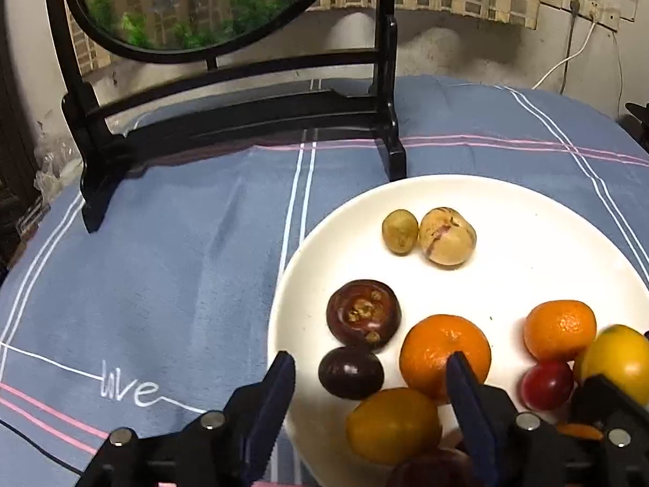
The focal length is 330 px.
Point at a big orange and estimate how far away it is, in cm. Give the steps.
Location: (432, 339)
Edge pixels: (403, 379), (483, 333)
Apparent size = √((483 − 403)² + (379 − 333)²) = 92 px
Real size ≈ 4.3 cm
Depth = focal length × real size / apparent size = 330 × 4.3 / 92 = 15.4 cm
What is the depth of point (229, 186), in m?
0.284
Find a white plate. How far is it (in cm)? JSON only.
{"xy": [536, 253], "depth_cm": 22.7}
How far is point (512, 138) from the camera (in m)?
0.329
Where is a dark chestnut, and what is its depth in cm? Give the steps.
Location: (364, 313)
Edge pixels: (327, 305), (400, 320)
Apparent size = √((400 − 327)² + (320 − 305)²) = 75 px
Real size ≈ 4.0 cm
Depth = focal length × real size / apparent size = 330 × 4.0 / 75 = 17.6 cm
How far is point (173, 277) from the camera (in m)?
0.217
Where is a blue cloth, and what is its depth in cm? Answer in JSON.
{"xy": [138, 322], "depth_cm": 19.0}
